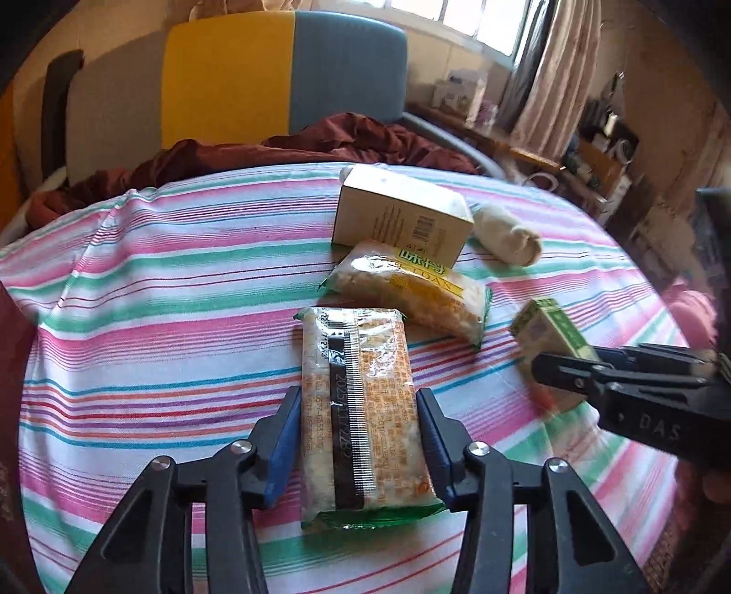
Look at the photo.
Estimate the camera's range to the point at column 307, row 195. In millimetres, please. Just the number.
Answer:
253
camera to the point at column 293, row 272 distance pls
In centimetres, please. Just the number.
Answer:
18.1
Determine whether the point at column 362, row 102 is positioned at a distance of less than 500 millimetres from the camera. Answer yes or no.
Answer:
no
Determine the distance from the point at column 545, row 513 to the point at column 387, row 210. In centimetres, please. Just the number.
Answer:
18.6
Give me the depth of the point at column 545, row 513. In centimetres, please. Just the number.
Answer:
4.9
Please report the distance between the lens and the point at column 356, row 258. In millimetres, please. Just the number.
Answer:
171
